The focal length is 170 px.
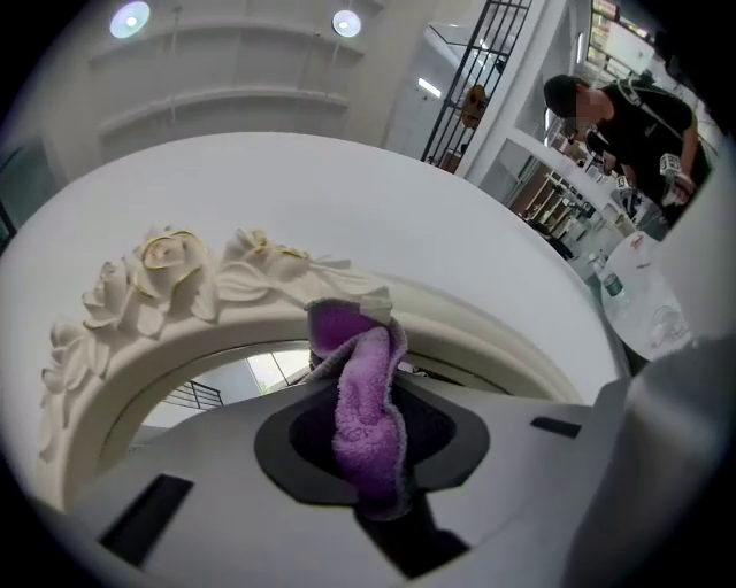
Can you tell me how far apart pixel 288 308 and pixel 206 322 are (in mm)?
47

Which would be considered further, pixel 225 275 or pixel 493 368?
pixel 493 368

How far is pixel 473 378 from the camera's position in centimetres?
13.5

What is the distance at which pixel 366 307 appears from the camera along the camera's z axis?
0.102m

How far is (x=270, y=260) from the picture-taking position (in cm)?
9.3

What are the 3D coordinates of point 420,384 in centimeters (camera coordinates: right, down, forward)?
(2.9, 5.0, 8.5)

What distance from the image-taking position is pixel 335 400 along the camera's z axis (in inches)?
3.08

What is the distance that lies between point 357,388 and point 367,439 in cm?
2.4

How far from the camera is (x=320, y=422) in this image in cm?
7.0

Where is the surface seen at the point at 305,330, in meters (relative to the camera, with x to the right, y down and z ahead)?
(-0.038, 0.024, 0.102)

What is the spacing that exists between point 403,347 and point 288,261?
0.084m

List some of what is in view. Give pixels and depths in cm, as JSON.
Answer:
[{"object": "purple cloth", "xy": [366, 391], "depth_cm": 7.8}]

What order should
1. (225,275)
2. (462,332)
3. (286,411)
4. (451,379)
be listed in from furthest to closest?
(451,379)
(462,332)
(225,275)
(286,411)

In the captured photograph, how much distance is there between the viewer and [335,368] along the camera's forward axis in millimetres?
96

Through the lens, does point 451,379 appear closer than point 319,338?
No

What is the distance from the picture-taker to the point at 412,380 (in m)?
0.089

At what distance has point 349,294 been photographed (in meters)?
0.106

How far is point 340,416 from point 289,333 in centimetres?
5.7
